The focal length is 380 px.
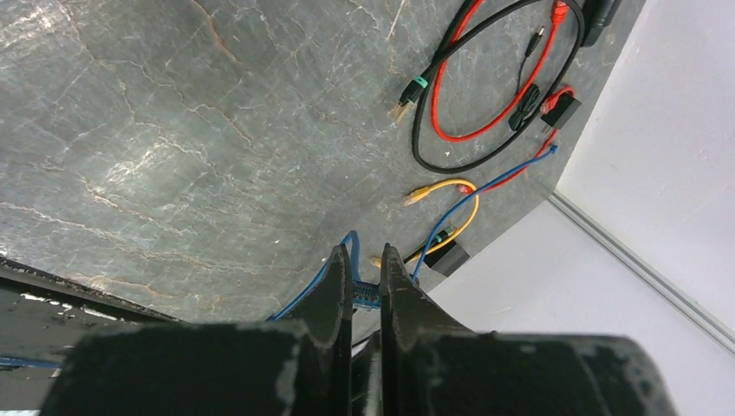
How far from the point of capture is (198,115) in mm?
238

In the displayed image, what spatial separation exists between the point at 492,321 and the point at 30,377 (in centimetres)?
80.2

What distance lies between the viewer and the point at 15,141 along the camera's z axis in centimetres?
18.9

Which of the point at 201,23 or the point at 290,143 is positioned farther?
the point at 290,143

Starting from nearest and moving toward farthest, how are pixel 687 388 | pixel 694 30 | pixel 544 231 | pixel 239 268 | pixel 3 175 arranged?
1. pixel 3 175
2. pixel 239 268
3. pixel 694 30
4. pixel 687 388
5. pixel 544 231

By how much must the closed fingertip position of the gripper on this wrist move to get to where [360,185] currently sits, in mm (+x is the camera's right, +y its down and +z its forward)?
(-13, -45, 253)

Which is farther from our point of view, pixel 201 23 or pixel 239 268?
pixel 239 268

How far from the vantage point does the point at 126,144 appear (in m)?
0.223

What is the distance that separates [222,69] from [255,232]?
6.58 inches

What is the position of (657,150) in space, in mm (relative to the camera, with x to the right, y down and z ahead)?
(497, -104, 651)

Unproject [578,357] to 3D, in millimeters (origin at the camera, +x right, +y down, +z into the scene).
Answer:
(18, 13, 32)

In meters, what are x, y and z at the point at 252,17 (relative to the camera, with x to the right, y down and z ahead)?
(-0.070, -0.111, 0.216)

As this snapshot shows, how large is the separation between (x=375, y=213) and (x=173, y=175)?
0.254 meters

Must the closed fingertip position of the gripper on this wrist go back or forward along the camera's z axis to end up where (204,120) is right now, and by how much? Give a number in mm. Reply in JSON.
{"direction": "forward", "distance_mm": 93}

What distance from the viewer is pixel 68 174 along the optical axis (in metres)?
0.215

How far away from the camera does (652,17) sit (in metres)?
0.527

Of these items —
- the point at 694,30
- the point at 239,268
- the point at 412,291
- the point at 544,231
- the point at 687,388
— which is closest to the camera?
the point at 412,291

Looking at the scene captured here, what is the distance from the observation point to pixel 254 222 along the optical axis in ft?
1.126

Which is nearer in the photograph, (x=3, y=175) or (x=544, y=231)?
(x=3, y=175)

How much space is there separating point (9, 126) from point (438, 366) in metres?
0.245

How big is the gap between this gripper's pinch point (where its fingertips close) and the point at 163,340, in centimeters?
11.8

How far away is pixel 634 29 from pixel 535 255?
20.99 inches

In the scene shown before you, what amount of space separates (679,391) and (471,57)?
2.691 feet

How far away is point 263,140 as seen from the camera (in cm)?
28.4

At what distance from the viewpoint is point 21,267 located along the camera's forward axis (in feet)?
0.781

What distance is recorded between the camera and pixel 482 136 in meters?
0.495

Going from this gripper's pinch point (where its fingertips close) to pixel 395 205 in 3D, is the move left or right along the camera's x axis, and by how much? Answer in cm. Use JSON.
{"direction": "right", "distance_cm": 3.0}
